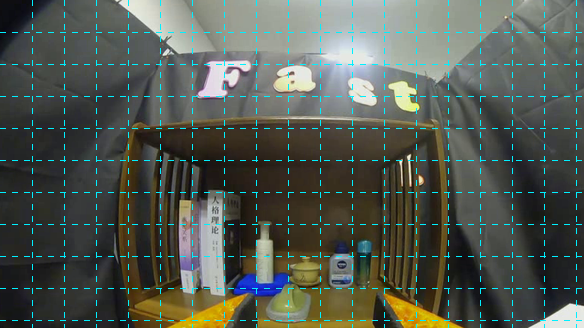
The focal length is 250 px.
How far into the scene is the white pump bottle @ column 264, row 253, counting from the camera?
546 mm

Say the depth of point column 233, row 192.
703 mm

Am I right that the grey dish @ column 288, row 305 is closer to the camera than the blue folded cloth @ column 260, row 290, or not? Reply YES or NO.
YES

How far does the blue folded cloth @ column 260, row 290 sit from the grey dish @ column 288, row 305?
147 mm

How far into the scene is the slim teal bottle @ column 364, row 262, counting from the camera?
530 mm

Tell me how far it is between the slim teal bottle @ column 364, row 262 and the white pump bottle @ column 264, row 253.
243 mm

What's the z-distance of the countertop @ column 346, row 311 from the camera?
371 mm

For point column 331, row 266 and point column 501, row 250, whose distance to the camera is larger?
point column 501, row 250

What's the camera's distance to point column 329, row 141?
468 mm

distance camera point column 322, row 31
2658 mm

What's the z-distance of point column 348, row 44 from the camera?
2774 mm

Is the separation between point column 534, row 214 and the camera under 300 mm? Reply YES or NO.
NO

